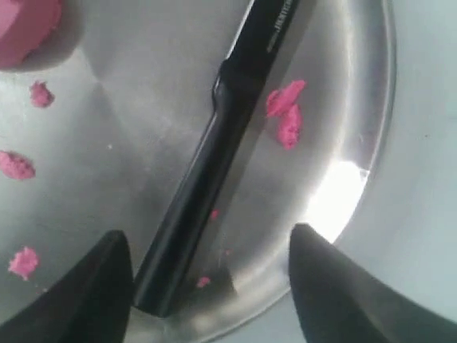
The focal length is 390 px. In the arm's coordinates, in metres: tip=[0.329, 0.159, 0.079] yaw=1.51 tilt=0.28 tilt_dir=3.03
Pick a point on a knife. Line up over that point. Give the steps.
Knife: at (245, 69)
Where the gripper would land: (195, 235)
Error right in the picture ≈ 0.021 m
Error up in the picture ≈ 0.073 m
Picture right, in the arm's axes = (cos(yaw), sin(yaw)) = (cos(1.51), sin(1.51)) = (0.061, 0.998)
Picture up, in the arm's axes = (-sin(yaw), cos(yaw)) = (-0.998, 0.061)
Move = error right × picture right + error up × picture up = 0.021 × (0.061, 0.998) + 0.073 × (-0.998, 0.061) = (-0.072, 0.025) m
New position = tip + move = (0.329, 0.159) + (-0.072, 0.025) = (0.257, 0.184) m
Distance to move = √((-0.072)² + 0.025²) = 0.076 m
Lined up already (within 0.02 m)? 0.076 ≥ 0.02, so no
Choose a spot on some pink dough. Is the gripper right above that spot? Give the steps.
Pink dough: at (13, 163)
Where the gripper would land: (195, 235)
Error right in the picture ≈ -0.083 m
Error up in the picture ≈ 0.030 m
Picture right, in the arm's axes = (cos(yaw), sin(yaw)) = (cos(1.51), sin(1.51)) = (0.061, 0.998)
Picture up, in the arm's axes = (-sin(yaw), cos(yaw)) = (-0.998, 0.061)
Move = error right × picture right + error up × picture up = -0.083 × (0.061, 0.998) + 0.030 × (-0.998, 0.061) = (-0.035, -0.081) m
New position = tip + move = (0.329, 0.159) + (-0.035, -0.081) = (0.294, 0.078) m
Distance to move = √((-0.035)² + (-0.081)²) = 0.088 m
Lined up (within 0.02 m)? 0.088 ≥ 0.02, so no
